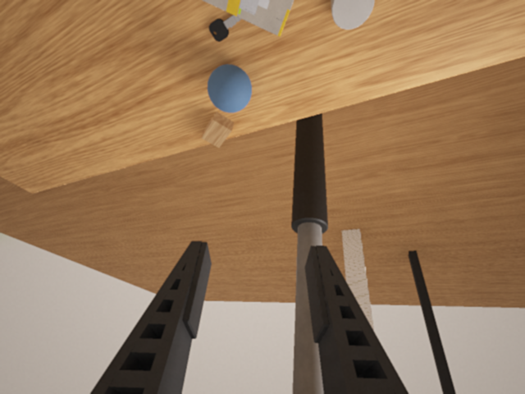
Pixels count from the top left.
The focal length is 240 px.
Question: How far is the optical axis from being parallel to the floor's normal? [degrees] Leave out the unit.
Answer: 55

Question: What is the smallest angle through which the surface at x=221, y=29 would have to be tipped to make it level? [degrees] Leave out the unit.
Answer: 1

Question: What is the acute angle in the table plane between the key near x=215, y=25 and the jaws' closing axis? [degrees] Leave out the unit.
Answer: 31

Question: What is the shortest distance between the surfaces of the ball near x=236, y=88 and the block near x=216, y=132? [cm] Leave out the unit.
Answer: 4

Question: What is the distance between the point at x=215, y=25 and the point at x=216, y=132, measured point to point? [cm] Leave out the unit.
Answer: 14

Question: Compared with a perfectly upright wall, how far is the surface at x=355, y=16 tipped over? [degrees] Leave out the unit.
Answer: 90

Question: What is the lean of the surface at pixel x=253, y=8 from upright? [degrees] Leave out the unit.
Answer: 90

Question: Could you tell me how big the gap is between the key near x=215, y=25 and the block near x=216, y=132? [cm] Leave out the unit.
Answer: 10

